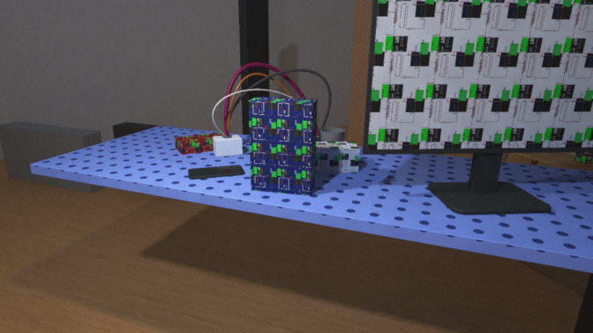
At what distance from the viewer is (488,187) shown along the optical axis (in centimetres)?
89.1

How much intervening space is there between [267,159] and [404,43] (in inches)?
15.00

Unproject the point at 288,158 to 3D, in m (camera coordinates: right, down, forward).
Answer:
(-0.017, -0.019, 0.879)

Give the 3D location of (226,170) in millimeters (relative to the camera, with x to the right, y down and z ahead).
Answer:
(-188, 11, 1034)

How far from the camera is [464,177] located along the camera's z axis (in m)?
1.03

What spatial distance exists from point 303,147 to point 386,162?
38.2 centimetres

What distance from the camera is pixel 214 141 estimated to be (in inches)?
46.68

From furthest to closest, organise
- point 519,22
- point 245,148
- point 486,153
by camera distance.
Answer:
1. point 245,148
2. point 486,153
3. point 519,22

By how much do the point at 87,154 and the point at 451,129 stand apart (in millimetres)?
1032

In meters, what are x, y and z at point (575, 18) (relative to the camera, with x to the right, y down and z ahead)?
(0.557, -0.297, 0.776)

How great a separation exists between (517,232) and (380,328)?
0.90 metres

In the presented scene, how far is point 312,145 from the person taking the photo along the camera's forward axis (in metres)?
0.87

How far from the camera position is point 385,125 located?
2.675 feet

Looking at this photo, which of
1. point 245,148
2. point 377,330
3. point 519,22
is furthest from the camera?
point 377,330

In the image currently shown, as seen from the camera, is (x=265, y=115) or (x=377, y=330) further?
(x=377, y=330)

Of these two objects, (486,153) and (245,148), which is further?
(245,148)

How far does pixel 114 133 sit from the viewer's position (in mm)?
2672

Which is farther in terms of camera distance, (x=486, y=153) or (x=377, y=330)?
(x=377, y=330)

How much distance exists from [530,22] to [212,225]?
1.89m

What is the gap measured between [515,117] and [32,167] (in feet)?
4.09

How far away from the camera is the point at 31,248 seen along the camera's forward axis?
200.3 centimetres

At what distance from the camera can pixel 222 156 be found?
118.1 cm

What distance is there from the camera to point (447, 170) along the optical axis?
1.09 meters
